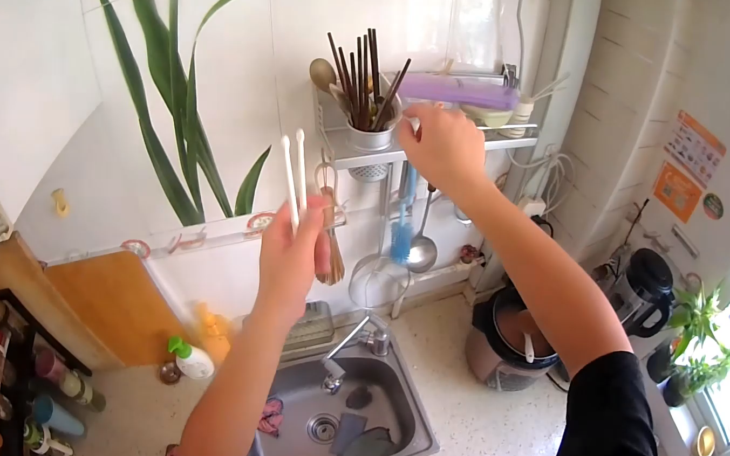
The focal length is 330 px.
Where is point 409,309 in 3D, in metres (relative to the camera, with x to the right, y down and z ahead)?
(0.147, 0.266, 1.057)

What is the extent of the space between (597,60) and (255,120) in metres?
0.824

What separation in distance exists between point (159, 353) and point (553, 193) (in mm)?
1215

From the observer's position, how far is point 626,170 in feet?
2.007

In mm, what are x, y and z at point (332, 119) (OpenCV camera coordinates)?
(-51, -169, 500)

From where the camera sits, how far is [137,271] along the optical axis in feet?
2.075

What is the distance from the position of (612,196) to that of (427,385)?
724mm

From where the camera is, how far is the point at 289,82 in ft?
1.619

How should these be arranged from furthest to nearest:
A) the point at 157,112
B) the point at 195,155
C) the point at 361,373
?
the point at 361,373 > the point at 195,155 > the point at 157,112

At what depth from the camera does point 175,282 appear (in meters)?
0.692

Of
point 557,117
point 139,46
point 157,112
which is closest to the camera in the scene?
point 139,46

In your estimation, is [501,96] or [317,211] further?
[501,96]

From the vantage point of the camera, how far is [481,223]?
35.8 cm

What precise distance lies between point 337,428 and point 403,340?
37.2 cm

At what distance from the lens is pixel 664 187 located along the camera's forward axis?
627 mm

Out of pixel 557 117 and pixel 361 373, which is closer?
pixel 557 117

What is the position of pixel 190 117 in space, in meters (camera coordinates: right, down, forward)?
(-0.285, -0.181, 0.470)

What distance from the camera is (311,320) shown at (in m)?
0.940

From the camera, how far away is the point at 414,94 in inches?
18.69

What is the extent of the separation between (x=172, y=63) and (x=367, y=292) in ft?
2.306

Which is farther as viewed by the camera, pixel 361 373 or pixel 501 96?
pixel 361 373

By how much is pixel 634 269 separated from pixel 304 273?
787mm

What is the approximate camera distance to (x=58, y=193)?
436 mm
